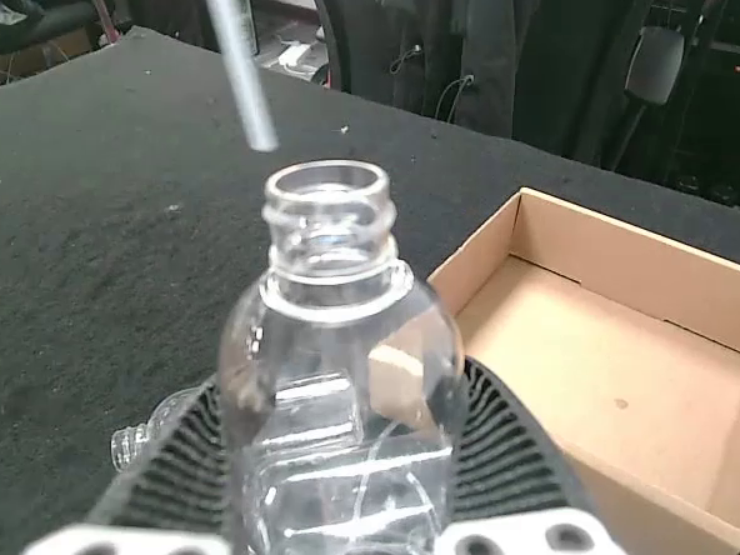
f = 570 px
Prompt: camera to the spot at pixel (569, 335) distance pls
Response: 12.8 in

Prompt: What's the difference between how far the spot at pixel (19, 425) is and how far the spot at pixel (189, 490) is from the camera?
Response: 7.5 in

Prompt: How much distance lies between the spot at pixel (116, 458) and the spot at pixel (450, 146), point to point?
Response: 12.2 in

